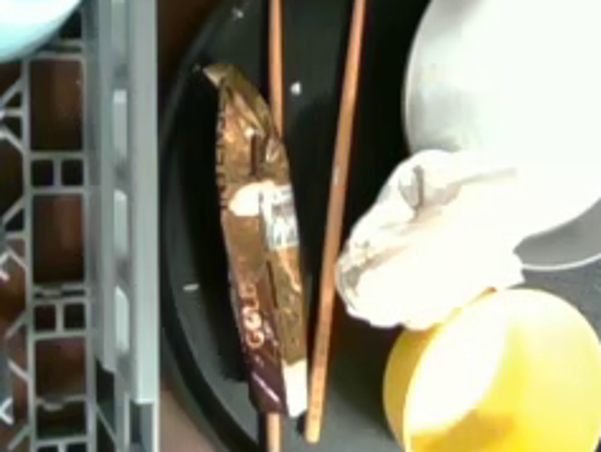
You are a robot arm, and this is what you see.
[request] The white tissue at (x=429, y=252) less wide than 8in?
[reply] yes
